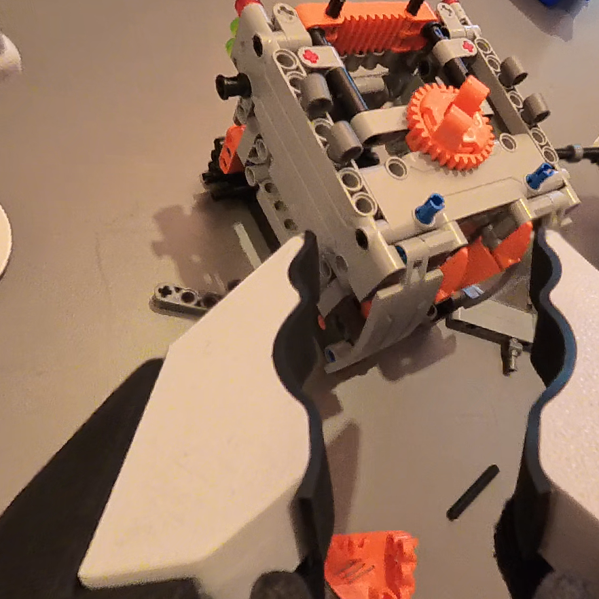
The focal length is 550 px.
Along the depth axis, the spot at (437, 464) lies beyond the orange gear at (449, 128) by 2.8 in.
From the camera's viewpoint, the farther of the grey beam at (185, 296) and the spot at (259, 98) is the grey beam at (185, 296).
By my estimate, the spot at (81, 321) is 8.4 in from the camera.
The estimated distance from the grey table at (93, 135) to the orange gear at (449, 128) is 5.9 in.
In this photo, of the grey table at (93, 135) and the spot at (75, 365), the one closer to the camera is the spot at (75, 365).
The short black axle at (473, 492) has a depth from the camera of 8.8 in.
